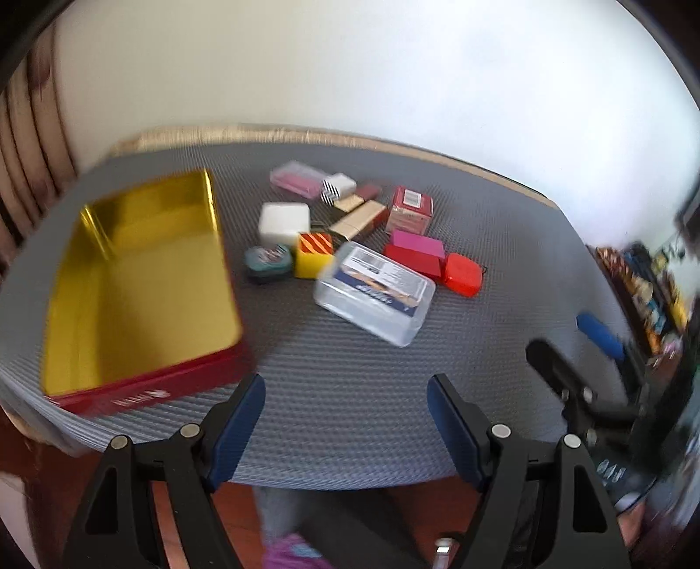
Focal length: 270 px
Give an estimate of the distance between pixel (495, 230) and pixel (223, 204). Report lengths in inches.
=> About 16.4 in
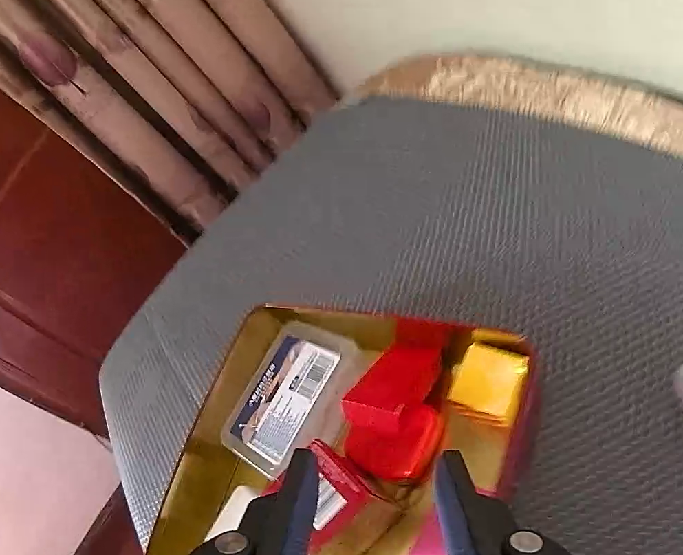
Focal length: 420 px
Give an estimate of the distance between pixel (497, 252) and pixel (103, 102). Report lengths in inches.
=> About 24.6 in
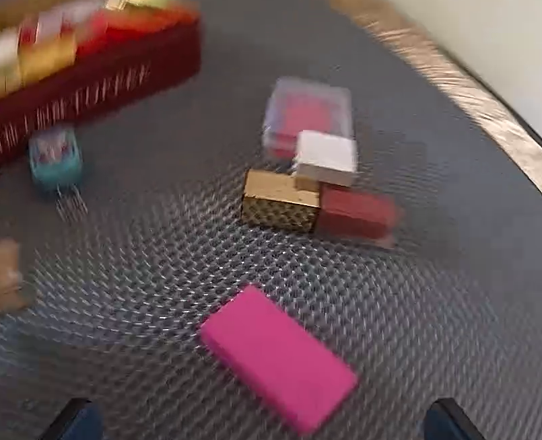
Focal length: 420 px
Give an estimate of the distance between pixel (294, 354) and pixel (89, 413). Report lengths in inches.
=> About 3.6 in
